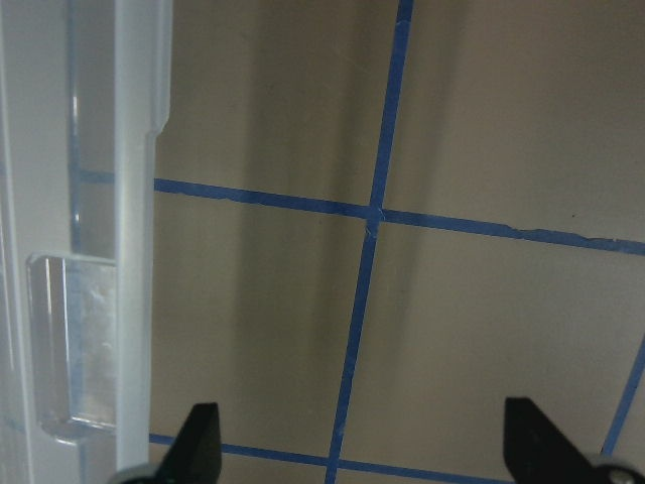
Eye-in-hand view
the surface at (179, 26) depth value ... 329mm
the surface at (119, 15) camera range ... 145mm
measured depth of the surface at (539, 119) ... 338mm
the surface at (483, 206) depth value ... 358mm
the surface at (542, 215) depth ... 358mm
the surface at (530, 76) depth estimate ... 330mm
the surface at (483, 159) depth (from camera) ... 348mm
